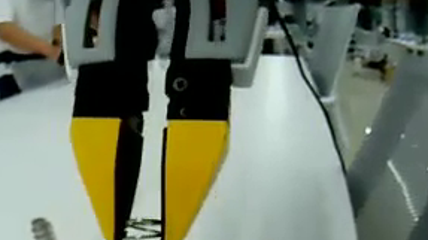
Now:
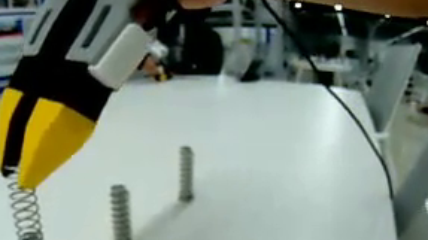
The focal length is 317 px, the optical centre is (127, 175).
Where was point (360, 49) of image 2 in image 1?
[297, 14]
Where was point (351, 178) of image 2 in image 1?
[298, 156]
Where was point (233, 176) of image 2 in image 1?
hidden
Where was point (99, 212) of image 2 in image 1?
[33, 239]
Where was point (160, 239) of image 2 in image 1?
out of view
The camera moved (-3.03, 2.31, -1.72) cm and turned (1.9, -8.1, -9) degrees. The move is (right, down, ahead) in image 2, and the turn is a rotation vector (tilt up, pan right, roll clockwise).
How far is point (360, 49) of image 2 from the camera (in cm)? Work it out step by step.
Same point in image 1: (297, 14)
Lens distortion: too large to triangulate
Depth by eye ≈ 332.4 cm
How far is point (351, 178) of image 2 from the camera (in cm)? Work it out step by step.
Same point in image 1: (298, 156)
Lens distortion: too large to triangulate
Depth by eye ≈ 35.5 cm
